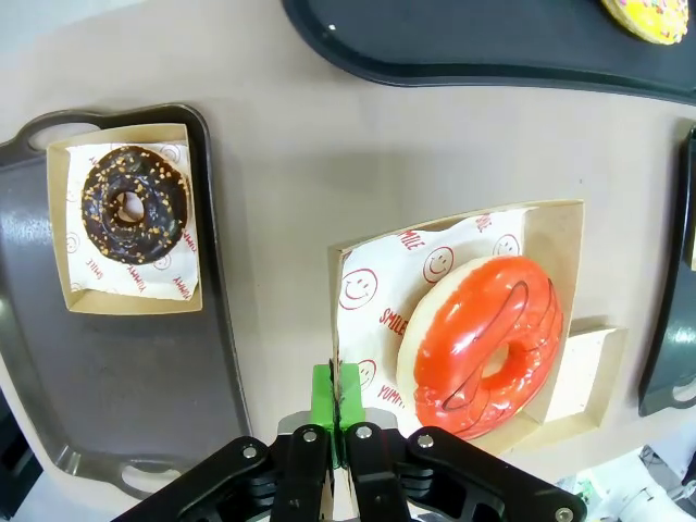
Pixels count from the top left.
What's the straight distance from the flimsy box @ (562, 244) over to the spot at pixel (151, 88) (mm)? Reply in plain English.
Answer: The vector from the flimsy box @ (562, 244) to the spot at pixel (151, 88) has a length of 315 millimetres.
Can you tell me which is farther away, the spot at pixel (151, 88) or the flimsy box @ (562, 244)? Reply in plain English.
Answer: Of the spot at pixel (151, 88) and the flimsy box @ (562, 244), the more remote from the camera is the spot at pixel (151, 88).
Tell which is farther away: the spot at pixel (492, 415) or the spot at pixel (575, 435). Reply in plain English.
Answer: Seen from the camera, of the spot at pixel (492, 415) and the spot at pixel (575, 435) the further one is the spot at pixel (575, 435).
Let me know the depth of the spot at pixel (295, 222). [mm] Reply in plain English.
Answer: The distance from the camera to the spot at pixel (295, 222) is 317 millimetres.
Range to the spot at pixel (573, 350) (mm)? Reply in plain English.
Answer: The depth of the spot at pixel (573, 350) is 379 millimetres.
